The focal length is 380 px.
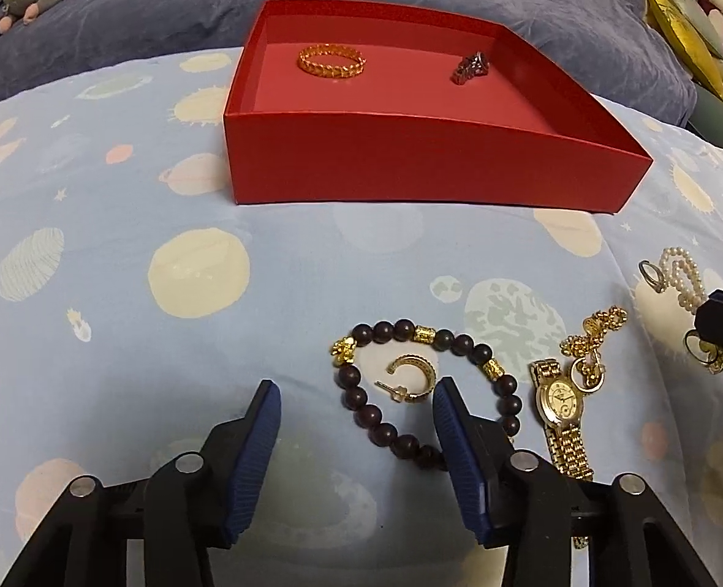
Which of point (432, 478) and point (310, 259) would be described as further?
point (310, 259)

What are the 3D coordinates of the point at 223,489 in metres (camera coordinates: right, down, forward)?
(-0.029, 0.041, 0.069)

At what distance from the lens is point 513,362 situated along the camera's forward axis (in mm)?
143

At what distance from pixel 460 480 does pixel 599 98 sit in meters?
0.496

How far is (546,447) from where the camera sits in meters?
0.123

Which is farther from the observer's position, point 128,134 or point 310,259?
point 128,134

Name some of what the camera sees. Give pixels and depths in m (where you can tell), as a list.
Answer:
- red box (419, 167): 0.168 m
- gold chain bangle (331, 61)
- dark bead bracelet (419, 387)

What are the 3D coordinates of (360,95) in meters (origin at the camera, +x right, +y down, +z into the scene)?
(-0.001, -0.144, 0.250)

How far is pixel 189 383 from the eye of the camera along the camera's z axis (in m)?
0.122

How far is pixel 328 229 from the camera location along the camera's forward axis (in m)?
0.170

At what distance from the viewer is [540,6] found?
0.709m

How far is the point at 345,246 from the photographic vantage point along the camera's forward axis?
16.6 cm

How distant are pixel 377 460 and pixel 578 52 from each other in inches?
40.22

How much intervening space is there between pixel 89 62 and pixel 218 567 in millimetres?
938

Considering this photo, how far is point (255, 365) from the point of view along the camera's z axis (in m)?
0.130

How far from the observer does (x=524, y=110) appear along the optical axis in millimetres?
279

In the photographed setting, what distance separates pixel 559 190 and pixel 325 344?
15.7 centimetres

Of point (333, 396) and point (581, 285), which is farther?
point (581, 285)
